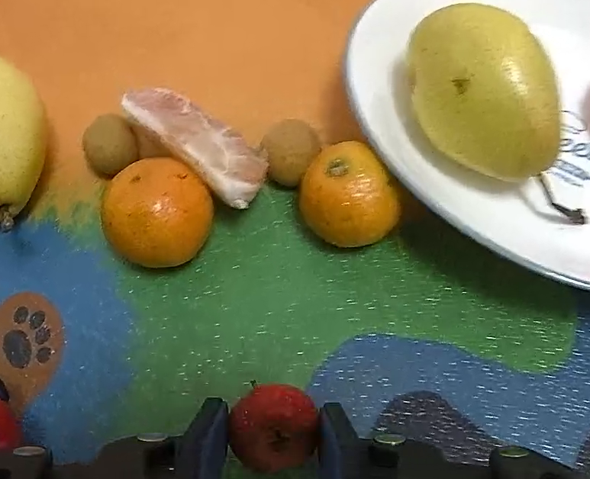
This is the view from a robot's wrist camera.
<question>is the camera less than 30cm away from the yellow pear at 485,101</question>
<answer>yes</answer>
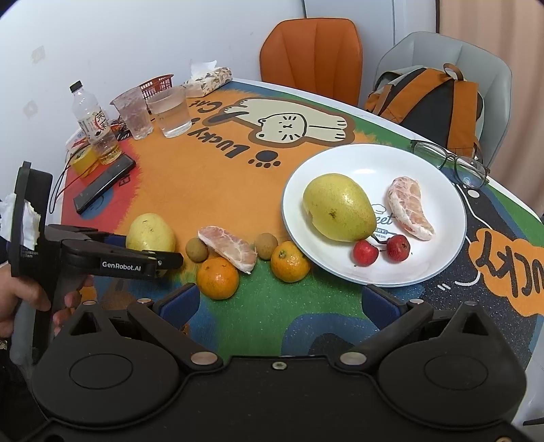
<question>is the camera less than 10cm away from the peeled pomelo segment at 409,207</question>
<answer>no</answer>
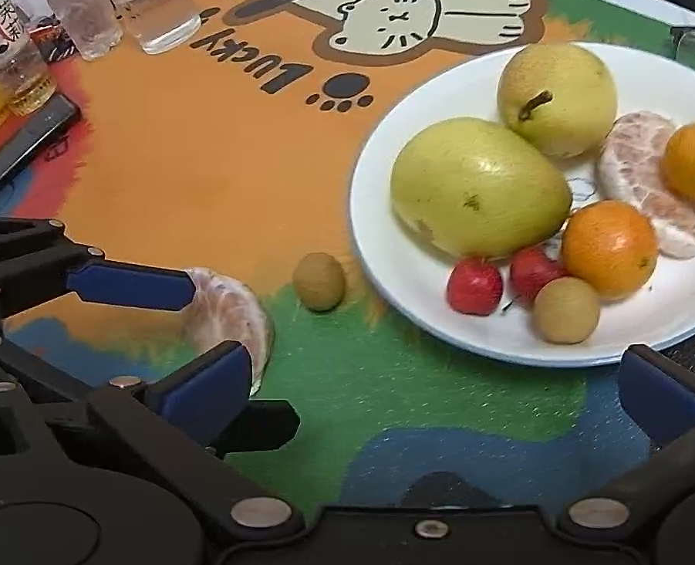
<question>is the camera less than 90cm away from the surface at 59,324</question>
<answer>yes</answer>
